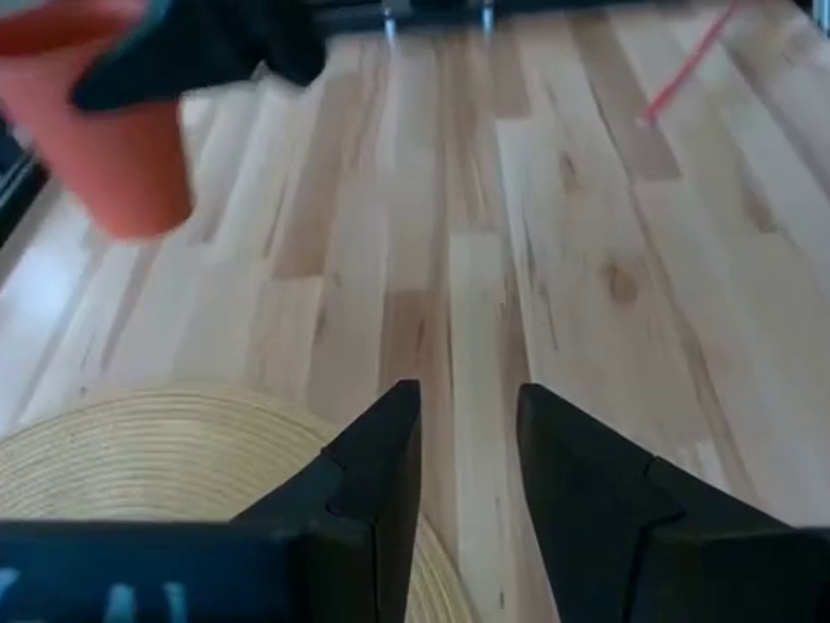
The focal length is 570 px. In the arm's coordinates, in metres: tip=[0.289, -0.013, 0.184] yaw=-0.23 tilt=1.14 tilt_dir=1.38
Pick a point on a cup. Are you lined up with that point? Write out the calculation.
Cup: at (120, 167)
Spot straight below the gripper: below the image
Gap right in the image ≈ -0.162 m
Gap up in the image ≈ 0.181 m
Image right, in the arm's axes = (cos(yaw), sin(yaw)) = (cos(-0.23), sin(-0.23)) = (0.974, -0.228)
Image up, in the arm's axes = (-sin(yaw), cos(yaw)) = (0.228, 0.974)
Move = gap right × image right + gap up × image up = -0.162 × (0.974, -0.228) + 0.181 × (0.228, 0.974) = (-0.117, 0.213) m
New position = tip + move = (0.289, -0.013) + (-0.117, 0.213) = (0.172, 0.200) m
Length of the move = √((-0.117)² + 0.213²) = 0.243 m
Lined up (within 0.02 m)? 0.243 ≥ 0.02, so no
